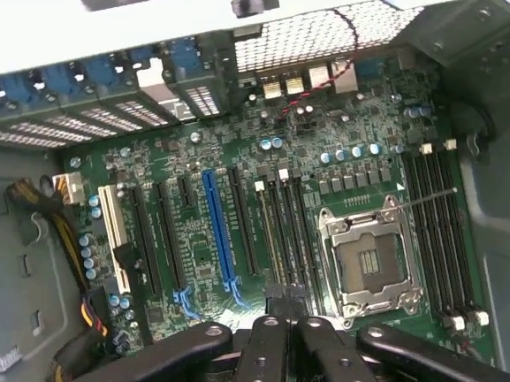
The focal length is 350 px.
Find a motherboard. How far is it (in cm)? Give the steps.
Location: (331, 196)
Endpoints: (86, 274), (465, 204)
Apparent size = sqrt((465 - 86)^2 + (274 - 204)^2) = 385 px
Real size: about 32.0 cm
Depth = focal length * real size / apparent size = 350 * 32.0 / 385 = 29.1 cm
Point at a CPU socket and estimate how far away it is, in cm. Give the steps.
Location: (366, 252)
Endpoints: (359, 214), (379, 312)
Apparent size = sqrt((379 - 359)^2 + (312 - 214)^2) = 100 px
Real size: about 8.3 cm
Depth = focal length * real size / apparent size = 350 * 8.3 / 100 = 29.1 cm
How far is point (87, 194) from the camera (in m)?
0.29
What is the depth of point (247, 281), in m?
0.29
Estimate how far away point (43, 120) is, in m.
0.20
